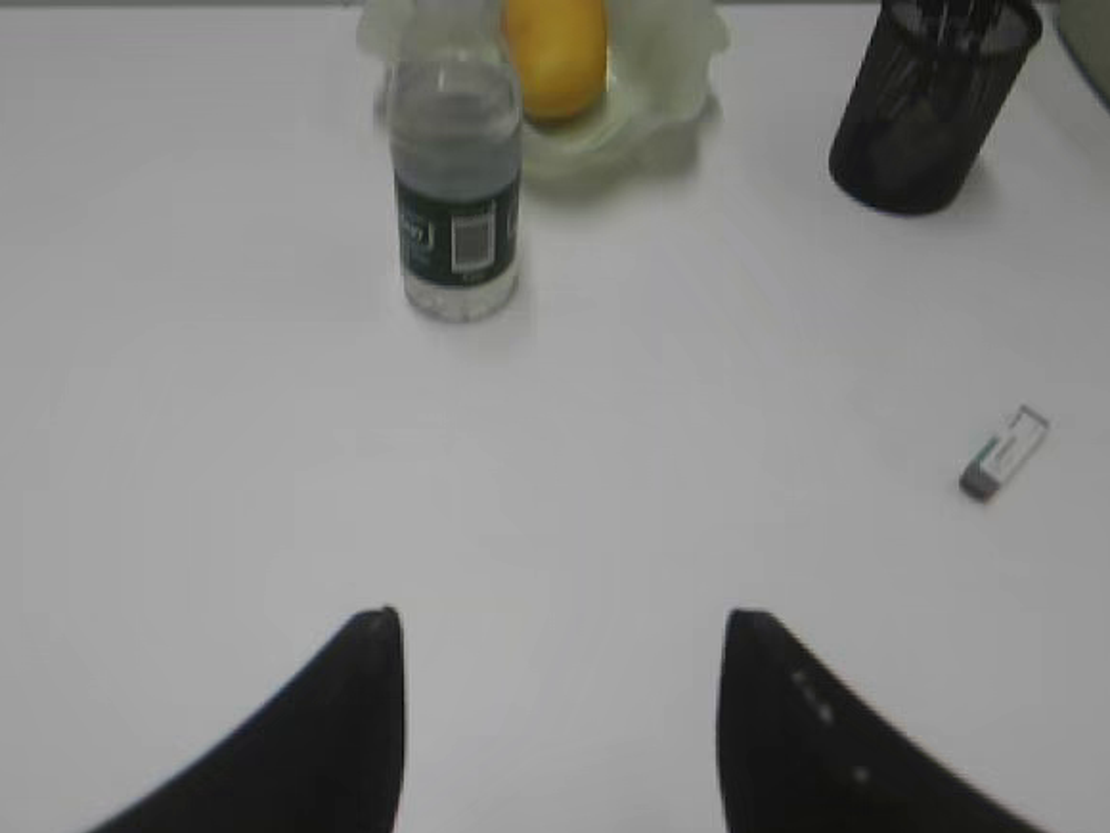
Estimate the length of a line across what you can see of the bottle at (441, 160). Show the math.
Real size ≈ 5.5 cm
Edges: (393, 160), (519, 160)
Size in the image = 519 - 393 = 126 px
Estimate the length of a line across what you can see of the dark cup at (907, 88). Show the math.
Real size ≈ 7.2 cm
Edges: (860, 72), (994, 119)
Size in the image = sqrt((994 - 860)^2 + (119 - 72)^2) = 142 px
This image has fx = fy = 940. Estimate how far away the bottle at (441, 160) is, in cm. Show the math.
Depth = focal length * real size / size in the image = 940 * 5.5 / 126 = 41.0 cm
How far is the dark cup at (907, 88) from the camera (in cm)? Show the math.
Depth = focal length * real size / size in the image = 940 * 7.2 / 142 = 47.7 cm
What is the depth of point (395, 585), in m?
0.387
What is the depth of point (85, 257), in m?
0.488
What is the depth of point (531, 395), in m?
0.450
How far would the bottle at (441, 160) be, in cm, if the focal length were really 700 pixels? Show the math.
Depth = focal length * real size / size in the image = 700 * 5.5 / 126 = 30.6 cm
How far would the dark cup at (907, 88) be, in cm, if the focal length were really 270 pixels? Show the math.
Depth = focal length * real size / size in the image = 270 * 7.2 / 142 = 13.7 cm
